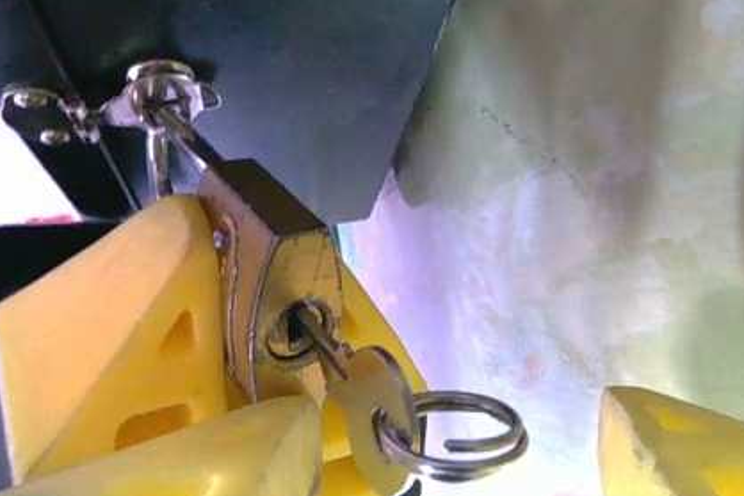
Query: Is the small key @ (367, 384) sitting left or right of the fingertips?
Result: Left.
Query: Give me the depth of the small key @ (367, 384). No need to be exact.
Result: About 87 mm.
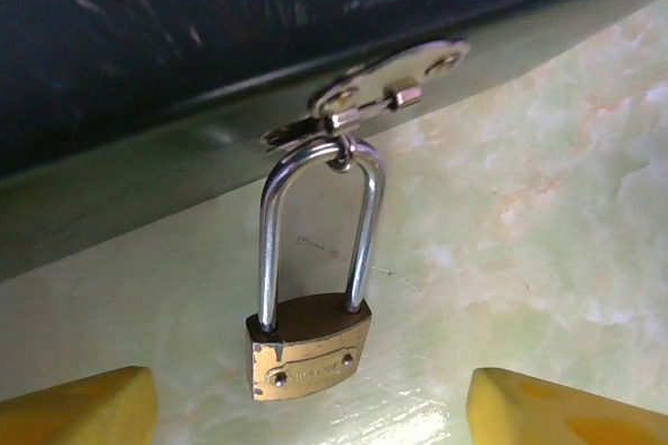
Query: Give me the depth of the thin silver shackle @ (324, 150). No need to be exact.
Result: About 73 mm.
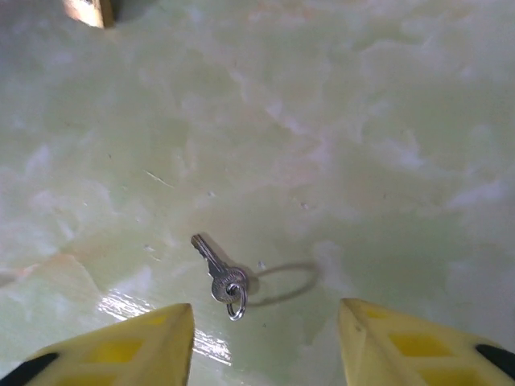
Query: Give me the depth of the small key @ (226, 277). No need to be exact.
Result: About 136 mm.
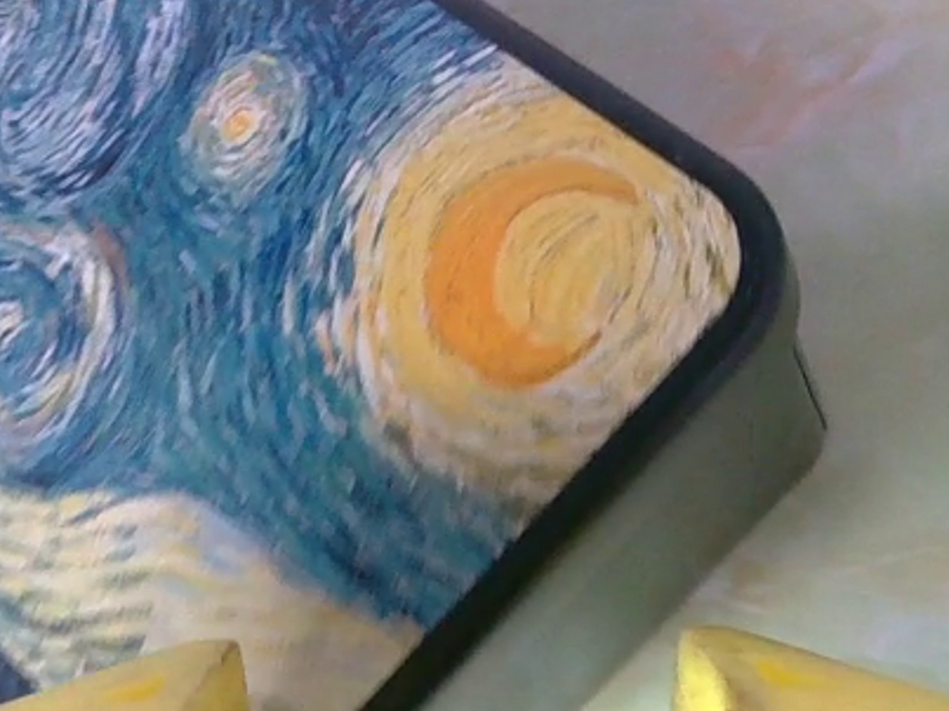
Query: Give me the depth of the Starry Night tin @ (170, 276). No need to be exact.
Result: About 123 mm.
